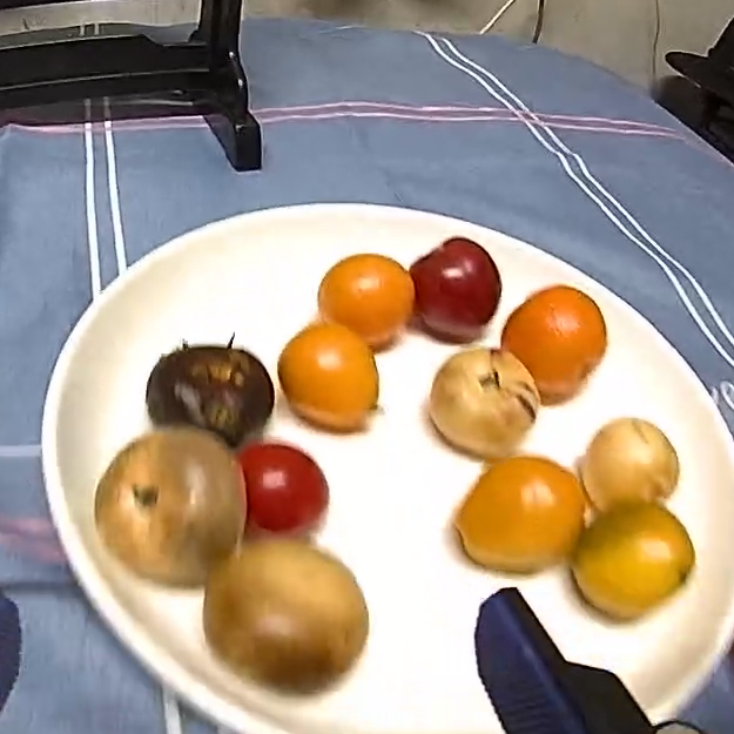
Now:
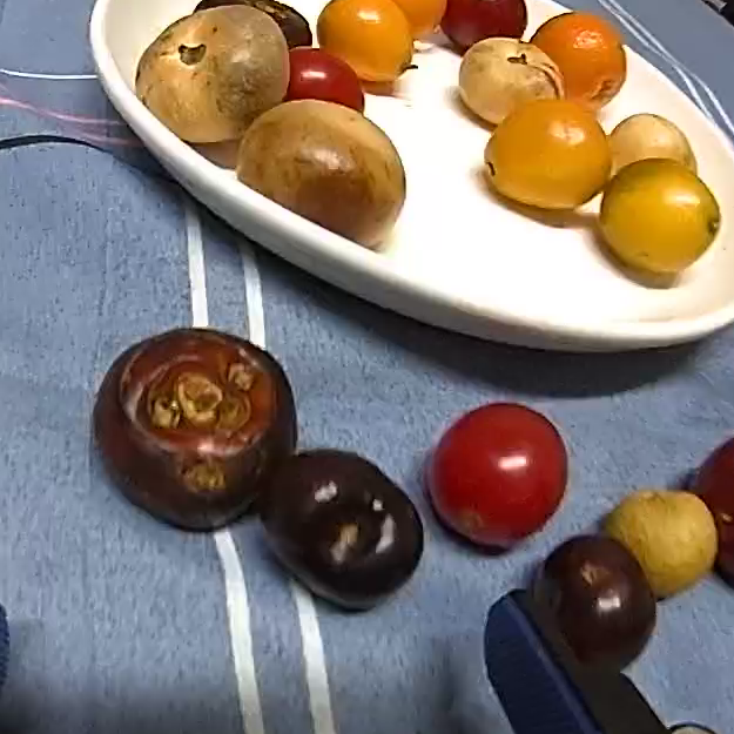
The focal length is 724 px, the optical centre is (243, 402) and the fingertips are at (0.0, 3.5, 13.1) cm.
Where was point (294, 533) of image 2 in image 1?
out of view
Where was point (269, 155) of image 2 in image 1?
[228, 633]
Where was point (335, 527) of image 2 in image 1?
out of view
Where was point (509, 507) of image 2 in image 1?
out of view
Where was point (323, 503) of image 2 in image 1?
out of view
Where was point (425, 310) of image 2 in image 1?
out of view
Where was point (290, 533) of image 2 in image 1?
out of view
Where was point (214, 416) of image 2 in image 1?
out of view
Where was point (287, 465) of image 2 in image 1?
out of view
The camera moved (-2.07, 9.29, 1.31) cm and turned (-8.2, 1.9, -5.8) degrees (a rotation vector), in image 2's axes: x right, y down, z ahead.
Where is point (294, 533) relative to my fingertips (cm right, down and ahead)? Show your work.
Same point in image 1: out of view, so can't triangulate
Depth by eye ~ 12.9 cm
Right of the camera = (x - centre x) * depth / focal length = (294 - 243) * 12.9 / 724 = 0.9 cm
Down from the camera = (y - centre y) * depth / focal length = (533 - 402) * 12.9 / 724 = 2.3 cm
From the fingertips = (right, down, depth) - fingertips = (0.9, 2.3, 12.9) - (0.0, 3.5, 13.1) = (0.9, -1.2, -0.2) cm
Would the fingertips close on that exact spot? maybe
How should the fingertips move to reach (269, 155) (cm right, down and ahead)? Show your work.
Same point in image 1: (228, 633)
Lens distortion: small
Corrected for the turn = (228, 633) rotated by (8.2, -1.9, 5.8) degrees = (187, 520)
Disparity in y = 520 - 155 = 365 px
Pixels from centre = 520 - 402 = 118 px
Depth = (focal length * move down - pixels from centre * move ahead) / disparity = (724 * 9.29 - 118 * 1.31) / 365 = (6725.96 - 154.58) / 365 = 6571.38 / 365 = 18.0 cm
Right of the camera ~ 0.7 cm
Down from the camera ~ -6.4 cm
From the fingertips = (right, down, depth) - fingertips = (0.7, -6.4, 18.0) - (0.0, 3.5, 13.1) = (0.7, -9.9, 4.9) cm
Would the fingertips close on that exact spot? no
